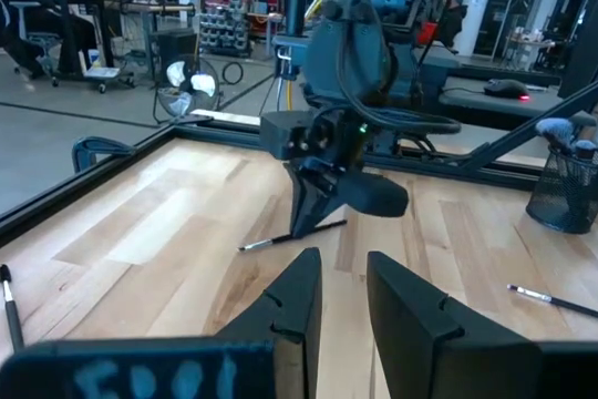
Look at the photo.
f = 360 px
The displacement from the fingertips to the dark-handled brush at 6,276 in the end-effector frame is 27.9cm to the left, 10.9cm down and 16.9cm forward.
